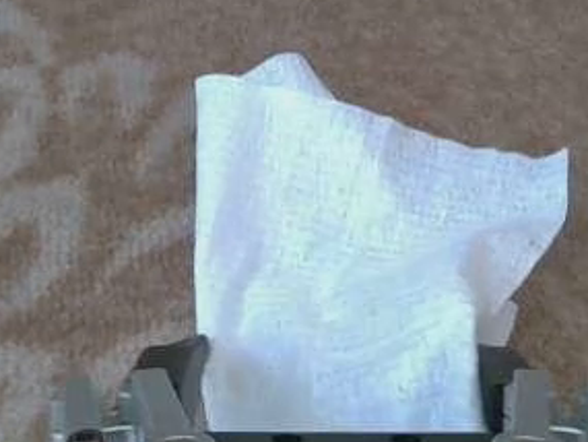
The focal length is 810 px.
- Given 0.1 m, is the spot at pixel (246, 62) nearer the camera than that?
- No.
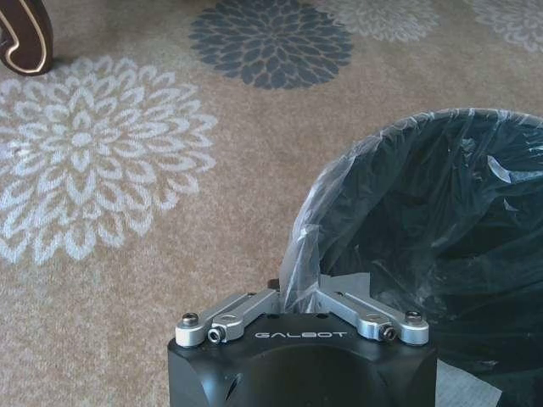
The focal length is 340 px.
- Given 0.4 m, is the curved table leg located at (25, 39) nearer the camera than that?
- No.
